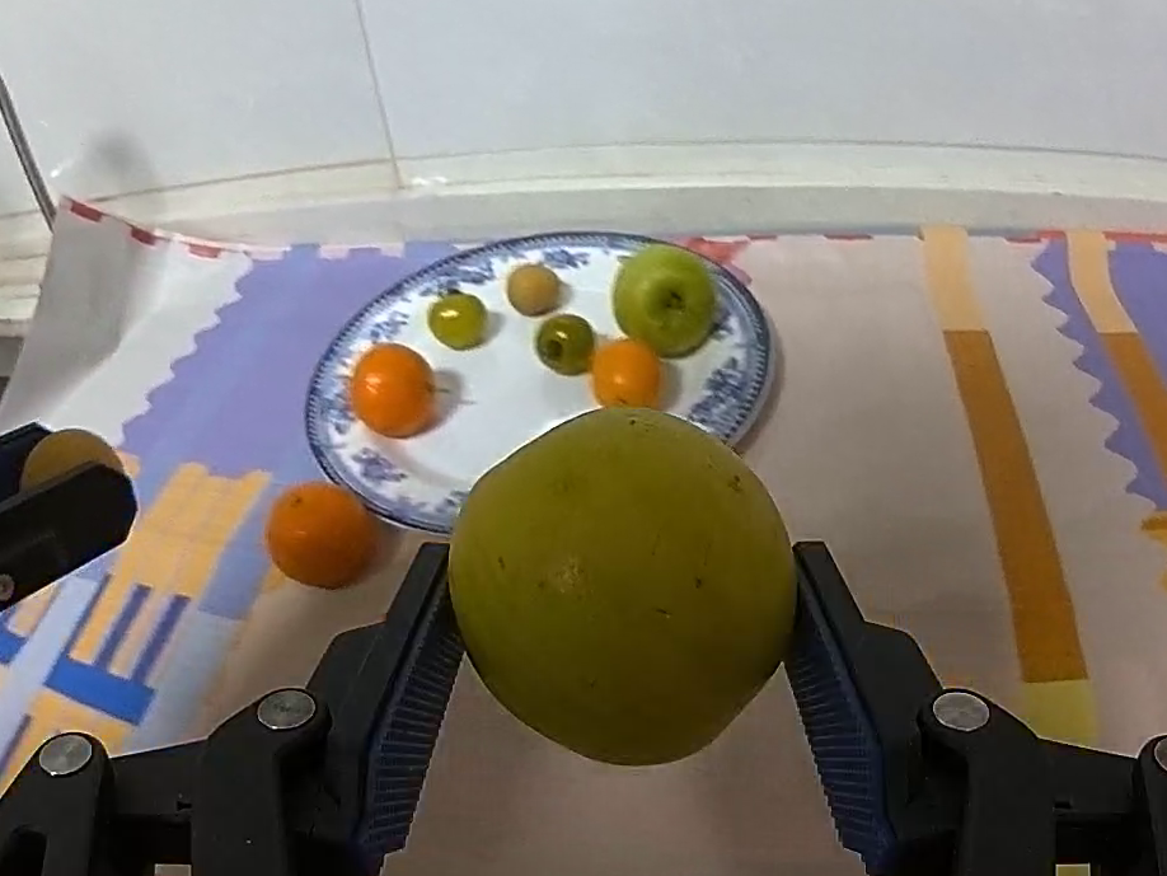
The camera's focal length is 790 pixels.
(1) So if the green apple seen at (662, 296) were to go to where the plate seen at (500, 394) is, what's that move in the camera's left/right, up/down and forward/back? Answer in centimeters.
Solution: 7.4 cm left, 4.4 cm down, 1.3 cm forward
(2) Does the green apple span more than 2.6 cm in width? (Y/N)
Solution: Y
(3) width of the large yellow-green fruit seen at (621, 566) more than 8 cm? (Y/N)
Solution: N
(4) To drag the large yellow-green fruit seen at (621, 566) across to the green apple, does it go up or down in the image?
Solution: Up
